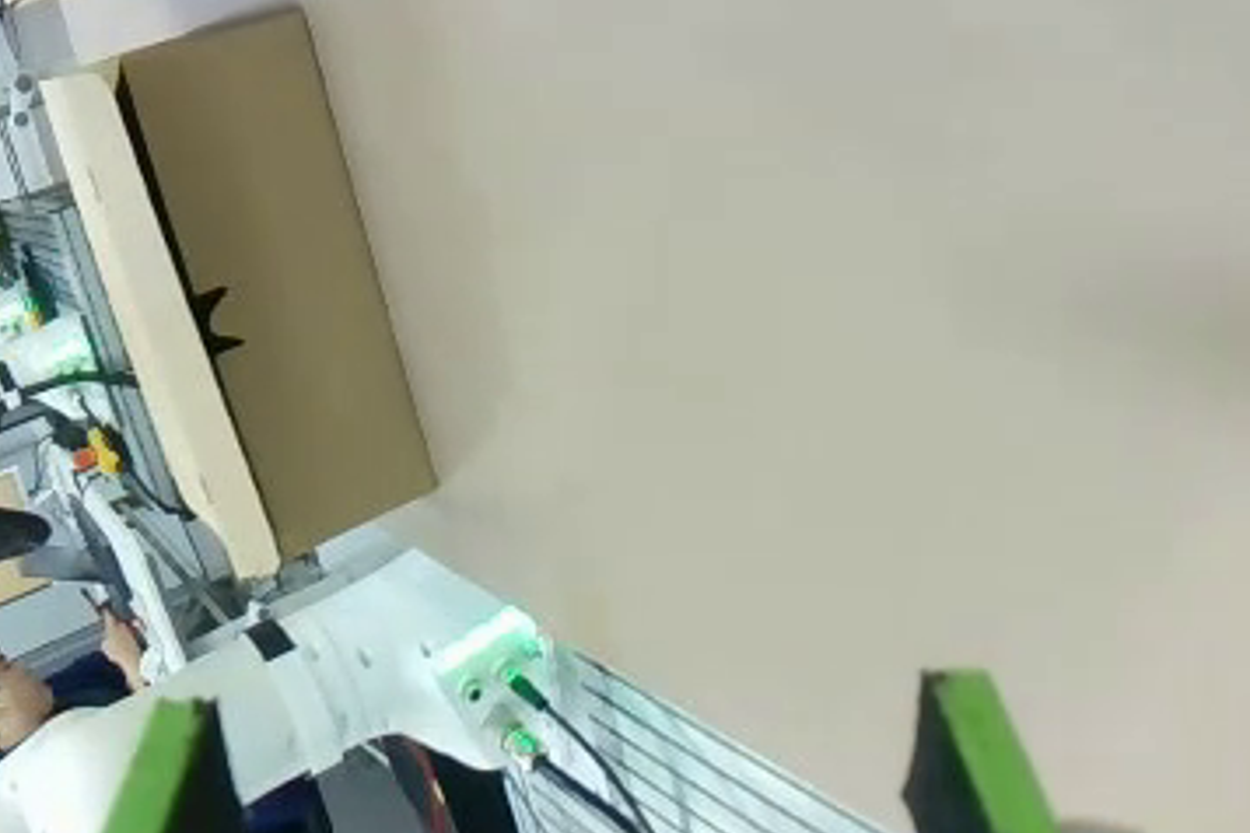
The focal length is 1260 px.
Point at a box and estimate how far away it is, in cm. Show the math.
Location: (201, 152)
Edge pixels: (168, 45), (331, 537)
Span in pixels = √((331 - 168)² + (537 - 45)²) = 518 px
Real span ≈ 24.0 cm
Distance = focal length · real span / span in pixels = 1260 · 24.0 / 518 = 58.4 cm
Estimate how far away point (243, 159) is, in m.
0.544
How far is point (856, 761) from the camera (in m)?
0.391
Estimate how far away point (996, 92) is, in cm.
24.9
